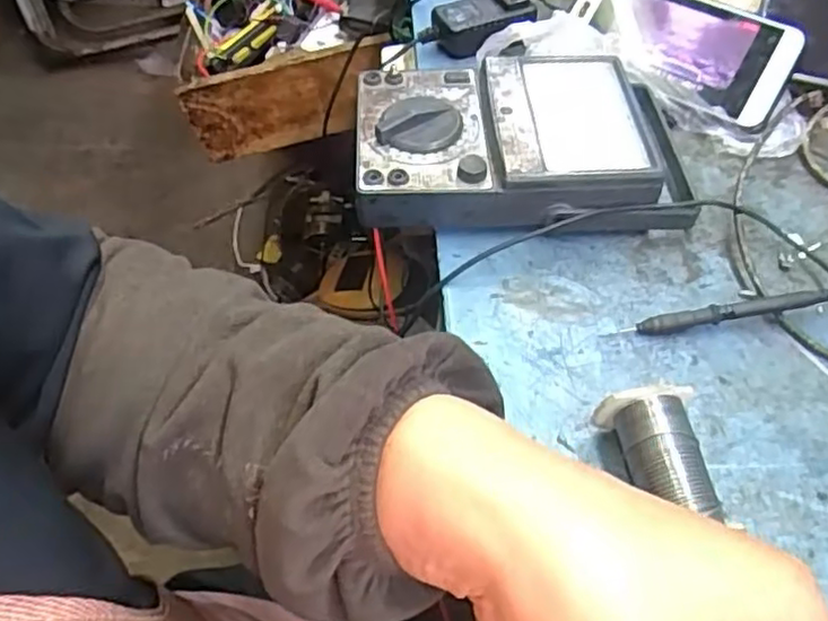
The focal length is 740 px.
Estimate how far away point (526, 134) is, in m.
0.411
